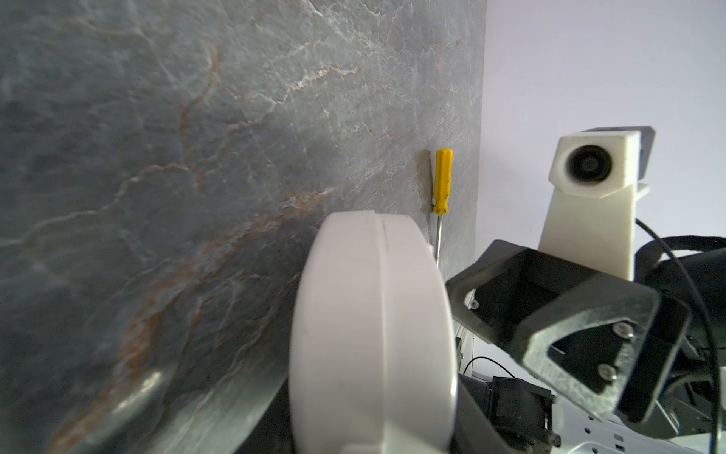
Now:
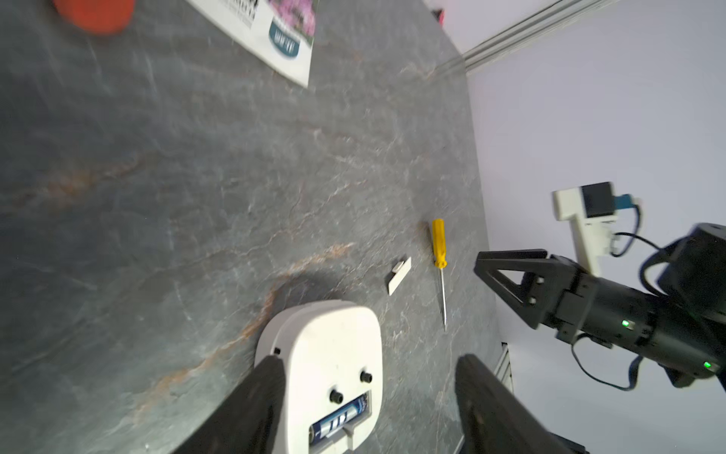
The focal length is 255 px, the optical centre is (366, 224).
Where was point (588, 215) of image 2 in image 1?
moved
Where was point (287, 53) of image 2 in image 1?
out of view
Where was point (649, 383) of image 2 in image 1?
hidden
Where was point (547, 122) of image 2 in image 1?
[580, 27]
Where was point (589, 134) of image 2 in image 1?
[626, 51]
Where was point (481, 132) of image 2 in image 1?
[494, 33]
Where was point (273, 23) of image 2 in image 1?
out of view
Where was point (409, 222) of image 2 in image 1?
[412, 151]
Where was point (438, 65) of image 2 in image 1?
out of view
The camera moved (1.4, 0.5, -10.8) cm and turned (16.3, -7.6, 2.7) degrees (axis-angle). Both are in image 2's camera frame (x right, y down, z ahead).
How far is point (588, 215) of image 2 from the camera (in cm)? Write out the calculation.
Match in image 1: it moved, so can't triangulate
Estimated depth ≈ 23.4 cm
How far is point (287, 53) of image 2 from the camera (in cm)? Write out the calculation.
Match in image 1: out of view, so can't triangulate
Estimated depth ≈ 21.2 cm
